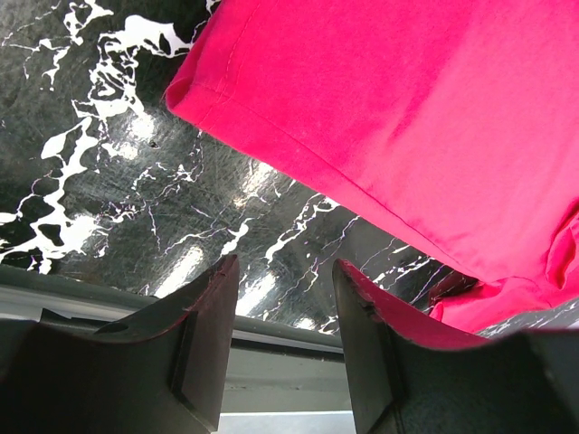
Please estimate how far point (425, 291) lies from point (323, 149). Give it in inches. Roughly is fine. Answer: 10 inches
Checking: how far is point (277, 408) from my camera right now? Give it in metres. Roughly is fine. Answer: 0.46 metres
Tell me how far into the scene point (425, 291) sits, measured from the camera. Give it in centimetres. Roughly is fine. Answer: 38 centimetres
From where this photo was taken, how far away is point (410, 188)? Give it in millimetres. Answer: 253 millimetres
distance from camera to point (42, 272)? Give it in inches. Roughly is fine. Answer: 8 inches
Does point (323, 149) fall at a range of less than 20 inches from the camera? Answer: yes
